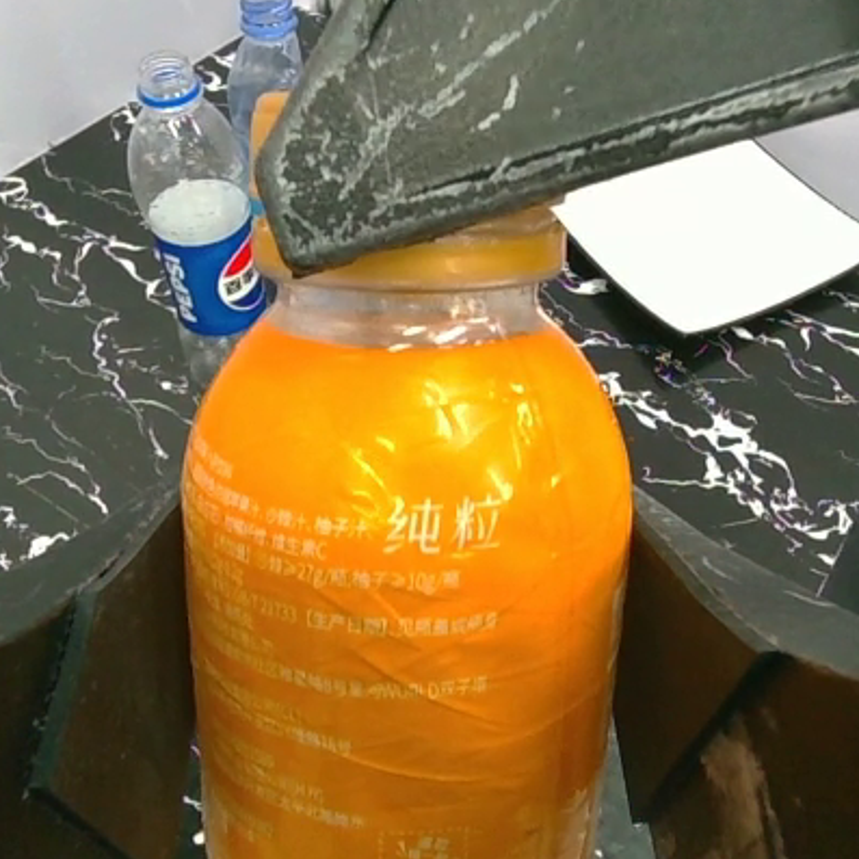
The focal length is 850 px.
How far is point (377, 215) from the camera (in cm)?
8.5
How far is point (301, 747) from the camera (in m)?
0.102
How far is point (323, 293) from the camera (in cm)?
10.2
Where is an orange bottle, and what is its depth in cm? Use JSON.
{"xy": [405, 492], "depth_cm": 9.3}
